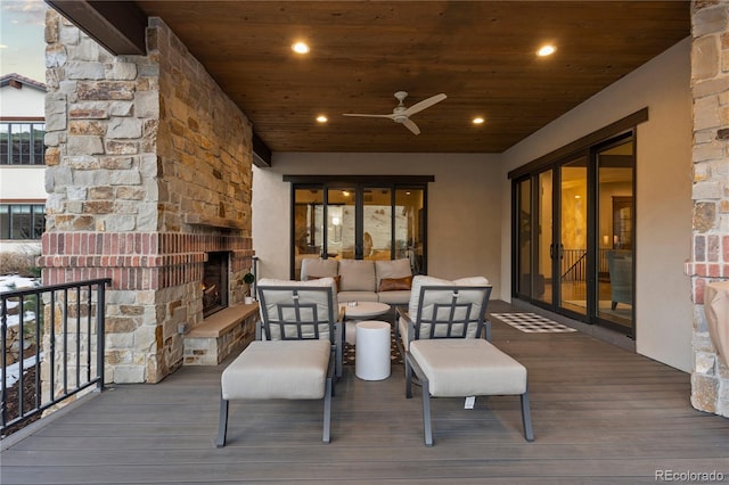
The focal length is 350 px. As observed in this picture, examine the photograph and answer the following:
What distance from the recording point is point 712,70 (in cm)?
241

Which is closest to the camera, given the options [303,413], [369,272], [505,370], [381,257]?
[505,370]

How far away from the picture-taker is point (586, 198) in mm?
4699

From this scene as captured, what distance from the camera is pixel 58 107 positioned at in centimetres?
288

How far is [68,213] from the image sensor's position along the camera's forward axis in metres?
2.88

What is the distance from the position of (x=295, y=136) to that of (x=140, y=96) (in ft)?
11.4

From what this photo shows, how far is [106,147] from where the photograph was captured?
290 cm

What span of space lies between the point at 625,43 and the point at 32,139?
12452 mm

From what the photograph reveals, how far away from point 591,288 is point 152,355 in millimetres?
5116

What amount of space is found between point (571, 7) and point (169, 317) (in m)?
4.23

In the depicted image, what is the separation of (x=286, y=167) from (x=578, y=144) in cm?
535

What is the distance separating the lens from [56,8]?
232cm

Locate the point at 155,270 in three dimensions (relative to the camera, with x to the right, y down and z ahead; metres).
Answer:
(-1.73, 0.23, 2.86)

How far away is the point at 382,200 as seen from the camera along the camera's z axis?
755 cm

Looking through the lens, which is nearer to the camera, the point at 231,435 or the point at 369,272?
the point at 231,435

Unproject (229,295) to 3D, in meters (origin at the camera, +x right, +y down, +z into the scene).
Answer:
(-1.76, 0.69, 4.52)

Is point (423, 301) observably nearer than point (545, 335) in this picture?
Yes

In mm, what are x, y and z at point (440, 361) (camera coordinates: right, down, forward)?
(464, 729, 2121)

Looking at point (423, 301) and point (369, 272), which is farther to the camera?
point (369, 272)

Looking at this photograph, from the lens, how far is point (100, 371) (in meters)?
2.76

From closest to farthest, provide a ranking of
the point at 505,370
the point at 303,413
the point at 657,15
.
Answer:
the point at 505,370 < the point at 303,413 < the point at 657,15

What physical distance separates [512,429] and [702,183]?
2196 millimetres

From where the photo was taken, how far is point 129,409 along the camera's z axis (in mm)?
2449
